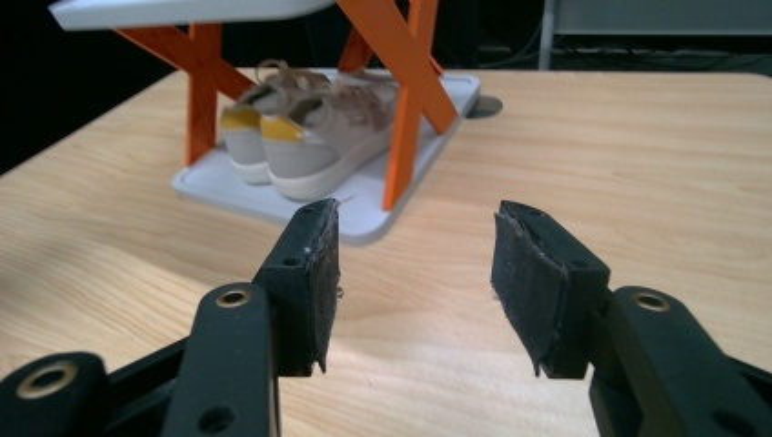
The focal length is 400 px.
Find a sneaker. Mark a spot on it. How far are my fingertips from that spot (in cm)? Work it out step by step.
Where the fingertips would meet: at (416, 241), depth ≈ 11.2 cm
Sneaker: at (330, 135), depth ≈ 30.4 cm
Forward = object depth - fingertip depth = 30.4 - 11.2 = 19.2 cm
Right of the fingertips ≈ -5.1 cm
Down from the fingertips ≈ -7.0 cm
Distance = √(forward² + right² + down²) = √(19.2² + (-5.1)² + (-7.0)²) = 21.1 cm
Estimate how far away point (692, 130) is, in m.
0.320
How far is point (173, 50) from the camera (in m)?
0.361
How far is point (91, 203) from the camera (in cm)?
40.7
